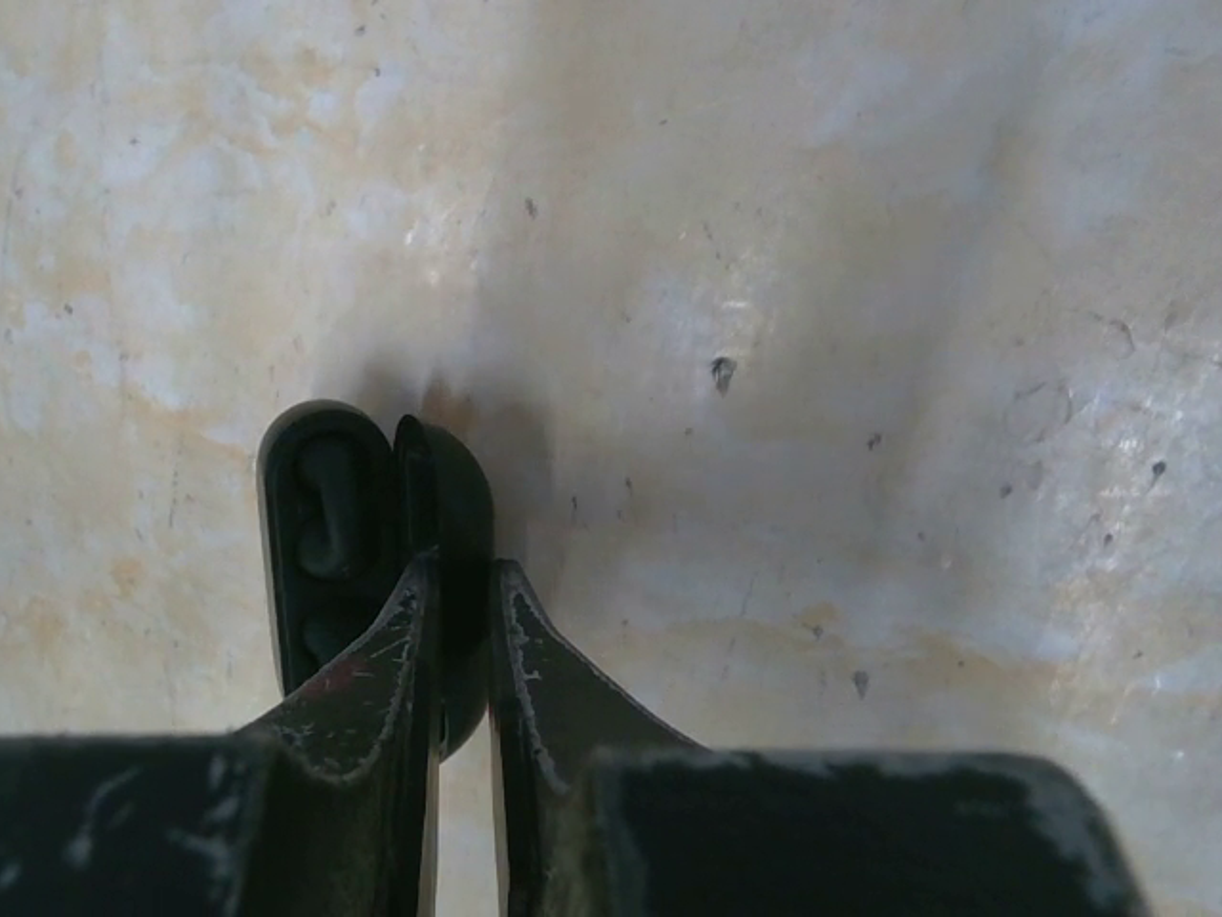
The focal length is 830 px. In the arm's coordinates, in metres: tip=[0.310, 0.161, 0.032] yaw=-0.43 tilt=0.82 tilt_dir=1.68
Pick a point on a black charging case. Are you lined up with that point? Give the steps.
Black charging case: pixel (331, 545)
Going straight down, the gripper lands at: (514, 553)
Gap right in the picture ≈ -0.020 m
Gap up in the picture ≈ 0.007 m
Picture right, in the arm's axes = (cos(yaw), sin(yaw)) = (cos(-0.43), sin(-0.43)) = (0.909, -0.417)
Picture up, in the arm's axes = (-sin(yaw), cos(yaw)) = (0.417, 0.909)
Move = gap right * picture right + gap up * picture up = -0.020 * (0.909, -0.417) + 0.007 * (0.417, 0.909) = (-0.015, 0.015) m
Goal = tip + move = (0.310, 0.161) + (-0.015, 0.015) = (0.295, 0.176) m
Distance to move = sqrt((-0.015)^2 + 0.015^2) = 0.021 m
Lined up (within 0.02 m)? 0.021 >= 0.02, so no
